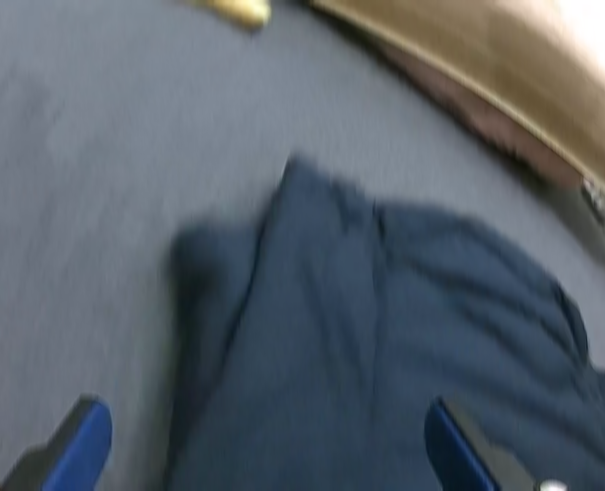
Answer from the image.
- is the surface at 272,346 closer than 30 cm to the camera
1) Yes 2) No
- 1
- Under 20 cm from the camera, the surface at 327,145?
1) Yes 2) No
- 2
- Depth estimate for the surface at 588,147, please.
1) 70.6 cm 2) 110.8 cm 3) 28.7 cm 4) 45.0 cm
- 1
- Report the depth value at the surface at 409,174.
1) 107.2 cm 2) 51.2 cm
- 2
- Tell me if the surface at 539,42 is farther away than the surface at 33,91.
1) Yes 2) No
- 1
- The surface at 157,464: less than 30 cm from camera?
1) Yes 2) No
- 1
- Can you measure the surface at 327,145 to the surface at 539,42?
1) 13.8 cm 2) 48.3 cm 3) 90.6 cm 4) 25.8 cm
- 2
